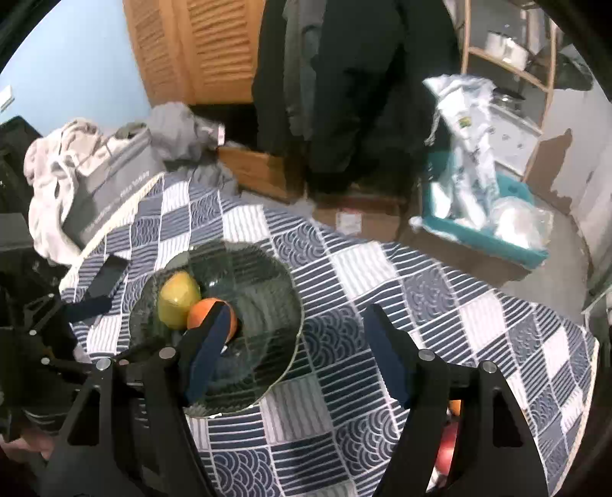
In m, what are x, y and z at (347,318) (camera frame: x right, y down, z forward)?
(0.064, 0.087, 0.278)

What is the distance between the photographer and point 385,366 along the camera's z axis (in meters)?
0.08

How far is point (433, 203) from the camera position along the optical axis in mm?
423

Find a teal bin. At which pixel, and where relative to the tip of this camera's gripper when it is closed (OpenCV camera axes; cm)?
(493, 226), offset (44.2, -8.4, 26.2)

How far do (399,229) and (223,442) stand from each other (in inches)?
26.03

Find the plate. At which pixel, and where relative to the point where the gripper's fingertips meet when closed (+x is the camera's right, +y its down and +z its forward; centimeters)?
(267, 275), offset (-4.2, 0.4, 20.8)

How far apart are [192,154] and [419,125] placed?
2.376 ft

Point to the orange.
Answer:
(202,313)

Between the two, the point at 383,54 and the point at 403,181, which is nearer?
the point at 383,54

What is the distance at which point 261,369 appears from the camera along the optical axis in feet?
0.86

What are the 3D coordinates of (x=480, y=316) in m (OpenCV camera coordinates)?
(0.264, 0.099, 0.252)

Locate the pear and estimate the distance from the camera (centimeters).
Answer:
(178, 298), 27.9 centimeters

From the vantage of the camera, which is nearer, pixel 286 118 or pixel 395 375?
pixel 395 375

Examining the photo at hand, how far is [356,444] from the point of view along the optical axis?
187 mm

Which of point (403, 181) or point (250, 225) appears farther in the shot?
point (403, 181)

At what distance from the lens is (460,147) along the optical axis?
1.199 feet

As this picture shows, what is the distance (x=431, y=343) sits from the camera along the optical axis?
0.831 ft

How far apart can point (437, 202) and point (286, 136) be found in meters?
0.42

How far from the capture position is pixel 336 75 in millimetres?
366

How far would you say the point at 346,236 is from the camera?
1.139ft

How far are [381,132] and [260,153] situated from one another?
0.46 m
